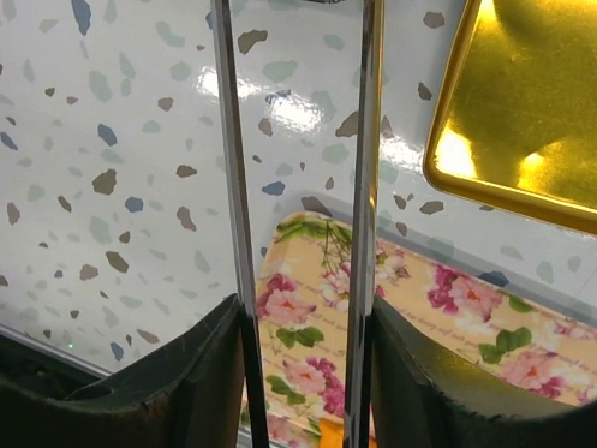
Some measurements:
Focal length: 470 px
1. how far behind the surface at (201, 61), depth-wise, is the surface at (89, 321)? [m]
0.130
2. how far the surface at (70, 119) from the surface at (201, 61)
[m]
0.110
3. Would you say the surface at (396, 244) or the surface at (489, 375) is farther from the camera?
surface at (396, 244)
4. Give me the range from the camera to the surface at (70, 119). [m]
0.326
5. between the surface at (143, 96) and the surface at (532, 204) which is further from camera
surface at (143, 96)
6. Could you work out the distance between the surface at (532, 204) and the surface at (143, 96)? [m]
0.242
